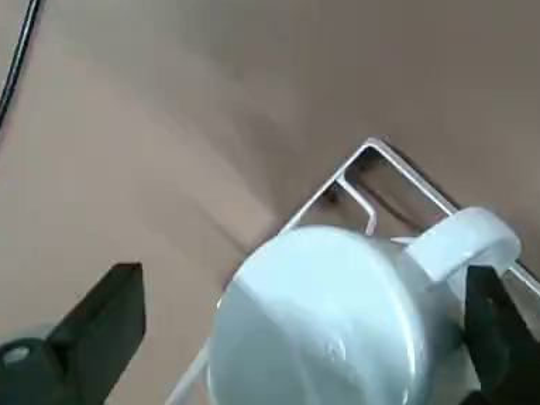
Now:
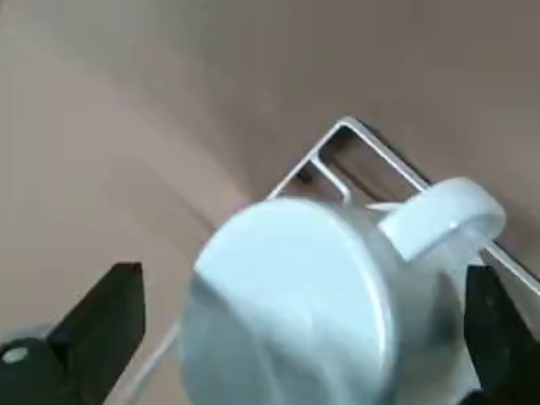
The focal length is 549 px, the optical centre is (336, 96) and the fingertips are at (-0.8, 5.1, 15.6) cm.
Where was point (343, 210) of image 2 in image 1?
[371, 239]
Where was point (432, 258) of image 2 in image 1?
[456, 279]
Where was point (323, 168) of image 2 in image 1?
[349, 188]
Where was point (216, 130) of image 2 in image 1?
[243, 149]
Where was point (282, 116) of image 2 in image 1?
[308, 136]
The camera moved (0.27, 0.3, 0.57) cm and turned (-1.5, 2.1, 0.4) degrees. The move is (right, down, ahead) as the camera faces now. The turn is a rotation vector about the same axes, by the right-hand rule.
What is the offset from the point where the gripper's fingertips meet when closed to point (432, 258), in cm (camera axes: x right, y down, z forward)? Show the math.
Match in image 1: (456, 279)
Lens distortion: small
With the camera's turn undone = (456, 279) rotated by (1.5, -2.1, -0.4) degrees = (435, 261)
Disparity in x = 435 − 432 = 3 px, too small to triangulate
Estimated depth ≈ 14.1 cm
Right of the camera = (x − centre x) × depth ÷ focal length = (432 − 336) × 14.1 ÷ 549 = 2.5 cm
Down from the camera = (y − centre y) × depth ÷ focal length = (258 − 96) × 14.1 ÷ 549 = 4.2 cm
Offset = (right, down, depth) − fingertips = (2.5, 4.2, 14.1) − (-0.8, 5.1, 15.6) = (3.3, -0.9, -1.5) cm
If I closed now, would that point be between the fingertips? maybe
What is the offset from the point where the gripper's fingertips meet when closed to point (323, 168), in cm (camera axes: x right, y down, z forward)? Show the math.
Match in image 1: (349, 188)
Lens distortion: small
With the camera's turn undone = (349, 188) rotated by (1.5, -2.1, -0.4) degrees = (329, 173)
Disparity in x = 329 − 323 = 6 px, too small to triangulate
Estimated depth ≈ 28.1 cm
Right of the camera = (x − centre x) × depth ÷ focal length = (323 − 336) × 28.1 ÷ 549 = -0.7 cm
Down from the camera = (y − centre y) × depth ÷ focal length = (168 − 96) × 28.1 ÷ 549 = 3.7 cm
Offset = (right, down, depth) − fingertips = (-0.7, 3.7, 28.1) − (-0.8, 5.1, 15.6) = (0.1, -1.4, 12.5) cm
If I closed now, would that point be between the fingertips? no
